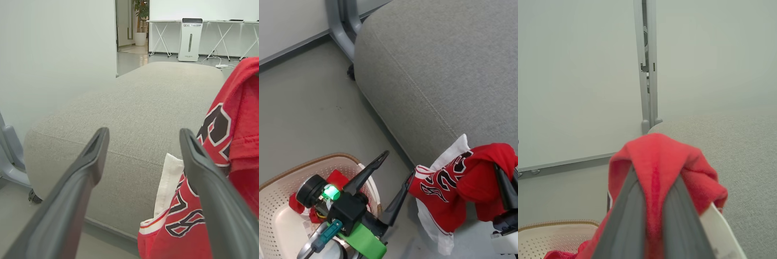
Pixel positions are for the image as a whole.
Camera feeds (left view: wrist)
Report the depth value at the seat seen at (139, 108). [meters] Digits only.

0.483

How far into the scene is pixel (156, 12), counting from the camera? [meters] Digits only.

3.133

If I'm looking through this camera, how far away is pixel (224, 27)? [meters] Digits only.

2.845

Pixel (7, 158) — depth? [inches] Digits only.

26.9

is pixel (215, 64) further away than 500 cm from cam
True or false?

False

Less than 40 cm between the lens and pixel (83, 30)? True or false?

False

